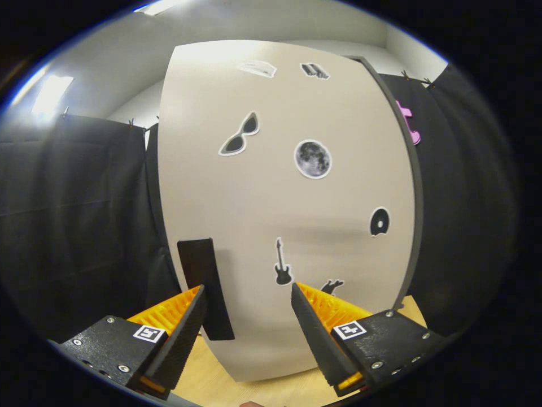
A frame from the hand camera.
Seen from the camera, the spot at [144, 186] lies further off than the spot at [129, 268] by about 24.2 centimetres.
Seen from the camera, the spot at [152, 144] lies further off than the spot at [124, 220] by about 21.2 centimetres.
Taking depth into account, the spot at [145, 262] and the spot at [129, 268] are 11.8 centimetres apart.
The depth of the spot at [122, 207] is 73.4 centimetres.
